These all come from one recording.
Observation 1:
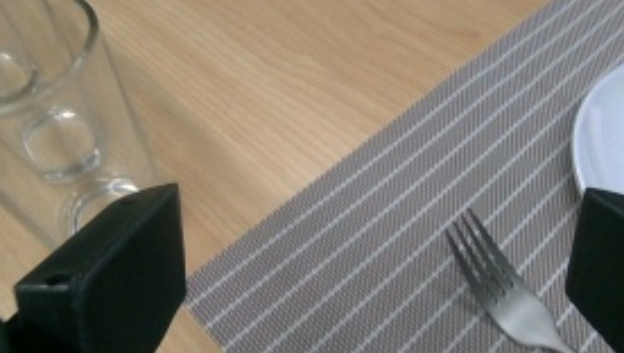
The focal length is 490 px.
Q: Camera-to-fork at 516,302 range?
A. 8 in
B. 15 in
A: A
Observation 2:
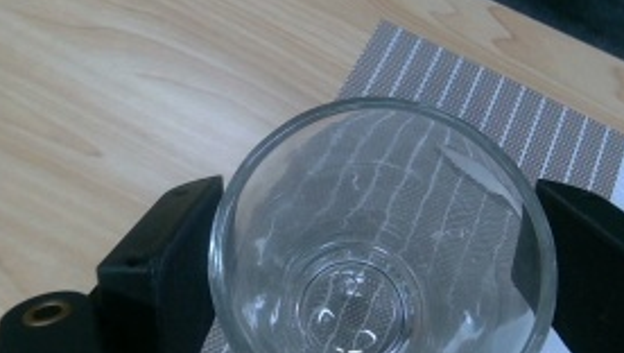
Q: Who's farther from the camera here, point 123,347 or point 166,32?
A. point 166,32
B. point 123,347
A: A
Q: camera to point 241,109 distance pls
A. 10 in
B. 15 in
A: A
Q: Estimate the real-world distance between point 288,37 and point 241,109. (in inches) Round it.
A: 2 in
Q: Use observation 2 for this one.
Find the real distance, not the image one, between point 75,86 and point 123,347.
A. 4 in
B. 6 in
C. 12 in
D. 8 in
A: D
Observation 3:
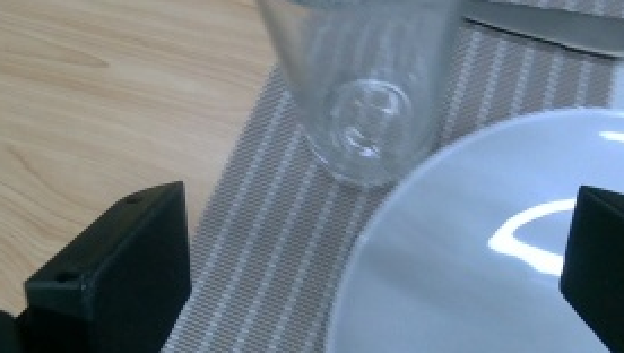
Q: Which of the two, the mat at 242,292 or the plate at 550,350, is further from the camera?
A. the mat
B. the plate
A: A
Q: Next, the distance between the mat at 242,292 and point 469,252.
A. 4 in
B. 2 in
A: A
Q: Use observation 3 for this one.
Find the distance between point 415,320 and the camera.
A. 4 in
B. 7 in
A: B
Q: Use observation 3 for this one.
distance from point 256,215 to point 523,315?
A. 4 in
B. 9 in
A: A
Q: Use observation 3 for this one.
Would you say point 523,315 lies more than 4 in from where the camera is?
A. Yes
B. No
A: A
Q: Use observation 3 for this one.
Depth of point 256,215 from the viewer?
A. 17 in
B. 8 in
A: B
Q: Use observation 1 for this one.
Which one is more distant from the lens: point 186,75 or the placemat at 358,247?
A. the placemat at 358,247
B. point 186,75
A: B
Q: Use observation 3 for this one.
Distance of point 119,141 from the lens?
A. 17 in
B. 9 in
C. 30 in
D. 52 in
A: B
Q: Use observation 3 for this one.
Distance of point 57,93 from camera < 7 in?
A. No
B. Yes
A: A
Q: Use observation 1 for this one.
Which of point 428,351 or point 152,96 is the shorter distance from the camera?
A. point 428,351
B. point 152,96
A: A
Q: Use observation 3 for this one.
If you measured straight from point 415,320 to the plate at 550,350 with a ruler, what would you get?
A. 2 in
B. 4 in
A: A
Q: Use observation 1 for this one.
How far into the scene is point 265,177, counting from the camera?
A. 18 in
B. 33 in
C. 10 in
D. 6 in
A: C
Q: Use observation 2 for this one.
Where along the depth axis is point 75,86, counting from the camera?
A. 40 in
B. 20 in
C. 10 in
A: C
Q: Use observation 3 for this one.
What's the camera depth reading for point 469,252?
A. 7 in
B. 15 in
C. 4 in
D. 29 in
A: A
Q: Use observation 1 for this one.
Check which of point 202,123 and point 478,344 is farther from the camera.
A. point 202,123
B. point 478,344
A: A
